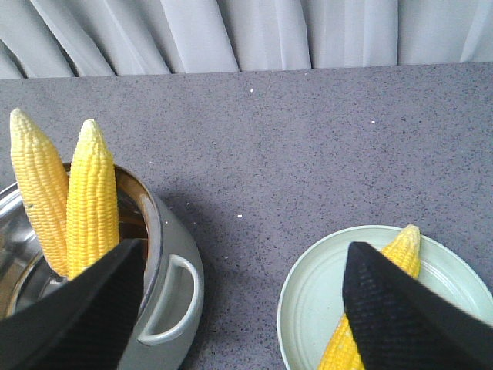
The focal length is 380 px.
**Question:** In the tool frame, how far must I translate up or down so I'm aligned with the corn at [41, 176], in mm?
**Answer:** Down by 61 millimeters.

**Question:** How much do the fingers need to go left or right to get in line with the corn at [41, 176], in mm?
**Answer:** Left by 187 millimeters.

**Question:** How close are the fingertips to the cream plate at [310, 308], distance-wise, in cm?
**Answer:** 29.6 centimeters.

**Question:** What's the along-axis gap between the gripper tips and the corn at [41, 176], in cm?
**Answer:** 23.3 centimeters.

